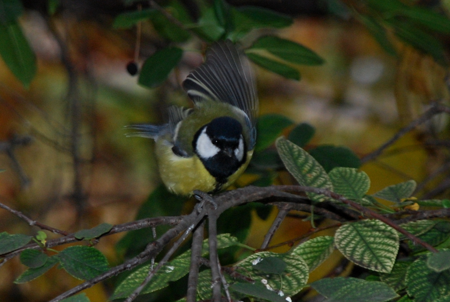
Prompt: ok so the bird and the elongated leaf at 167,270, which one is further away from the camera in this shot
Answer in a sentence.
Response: That would be the bird.

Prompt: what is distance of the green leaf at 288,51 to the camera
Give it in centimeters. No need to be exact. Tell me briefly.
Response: Estimated at 55 cm.

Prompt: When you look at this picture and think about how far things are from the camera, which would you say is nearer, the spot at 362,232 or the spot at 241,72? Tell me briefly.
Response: The spot at 362,232.

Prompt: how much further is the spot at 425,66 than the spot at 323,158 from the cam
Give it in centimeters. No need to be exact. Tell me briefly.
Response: 18 cm behind.

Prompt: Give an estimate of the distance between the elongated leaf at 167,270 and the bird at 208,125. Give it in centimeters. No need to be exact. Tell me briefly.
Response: Close to 16 cm.

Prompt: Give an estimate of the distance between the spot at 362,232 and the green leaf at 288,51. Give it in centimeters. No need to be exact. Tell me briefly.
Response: About 20 cm apart.

